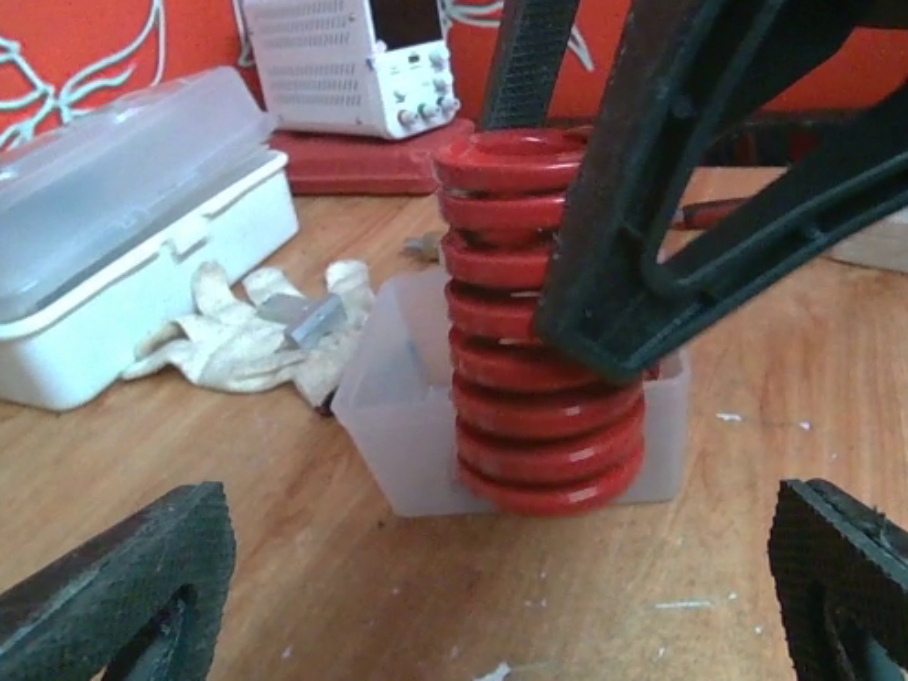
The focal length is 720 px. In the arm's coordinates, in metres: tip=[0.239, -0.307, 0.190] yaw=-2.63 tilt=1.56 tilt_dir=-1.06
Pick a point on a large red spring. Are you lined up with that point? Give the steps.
Large red spring: pixel (548, 436)
Spot straight below the gripper: (502, 524)
Offset right in the picture ≈ 0.008 m
Offset up in the picture ≈ 0.006 m
Picture right, in the arm's axes = (cos(yaw), sin(yaw)) = (cos(-2.63), sin(-2.63)) = (-0.872, -0.490)
Picture up, in the arm's axes = (-sin(yaw), cos(yaw)) = (0.490, -0.872)
Move = offset right · picture right + offset up · picture up = 0.008 · (-0.872, -0.490) + 0.006 · (0.490, -0.872) = (-0.004, -0.009) m
Target = tip + move = (0.239, -0.307) + (-0.004, -0.009) = (0.235, -0.316) m
Distance to move = √((-0.004)² + (-0.009)²) = 0.010 m
Lined up (within 0.02 m)? 0.010 < 0.02, so yes
